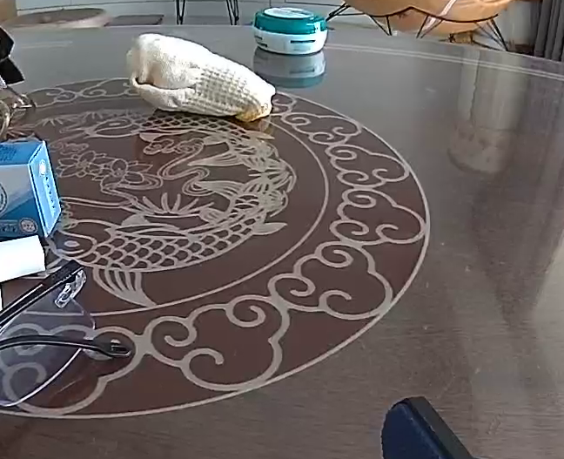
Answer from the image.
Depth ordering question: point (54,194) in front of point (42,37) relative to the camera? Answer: Yes
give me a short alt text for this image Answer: A glossy dark table with a round fish-and-scroll design, with glasses, a blue box, a cream cloth item and a green-lidded tub on it.
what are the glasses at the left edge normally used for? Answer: They're worn over the eyes, usually to help someone see more clearly.
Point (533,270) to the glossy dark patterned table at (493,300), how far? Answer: 3.8 centimetres
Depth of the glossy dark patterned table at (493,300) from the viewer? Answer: 22.7 centimetres
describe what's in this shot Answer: A shiny dark brown table decorated with a circular fish and swirl pattern holds a cream textured cloth item, a white tub with a green lid, a blue box and a pair of glasses, with chairs partly visible behind.
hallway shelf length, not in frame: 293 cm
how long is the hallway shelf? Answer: 293 cm
